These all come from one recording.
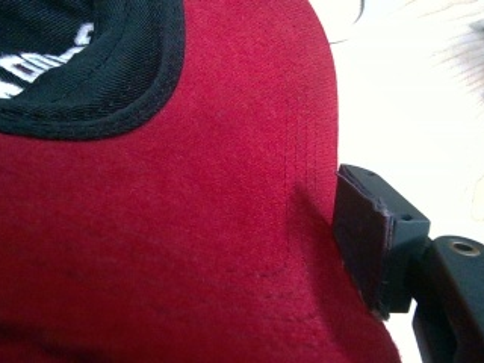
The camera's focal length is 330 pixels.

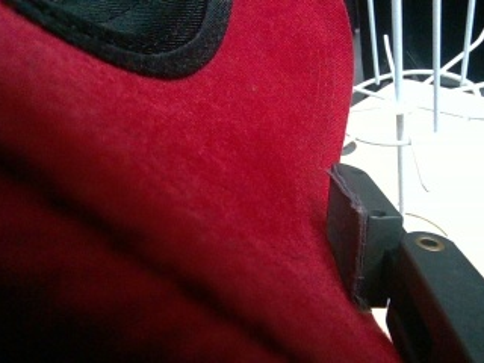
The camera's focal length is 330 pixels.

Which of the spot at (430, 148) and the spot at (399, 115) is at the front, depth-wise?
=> the spot at (399, 115)
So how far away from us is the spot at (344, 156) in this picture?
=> roughly 53.1 centimetres
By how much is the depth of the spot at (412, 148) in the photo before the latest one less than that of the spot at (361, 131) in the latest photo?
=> 40.7 centimetres
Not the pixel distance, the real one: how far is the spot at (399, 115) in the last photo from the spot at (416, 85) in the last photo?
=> roughly 47.3 centimetres
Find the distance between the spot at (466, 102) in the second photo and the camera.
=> roughly 54.6 centimetres
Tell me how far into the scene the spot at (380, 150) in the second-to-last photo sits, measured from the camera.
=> roughly 15.5 centimetres
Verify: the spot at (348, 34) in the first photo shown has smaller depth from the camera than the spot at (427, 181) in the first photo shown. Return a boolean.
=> false
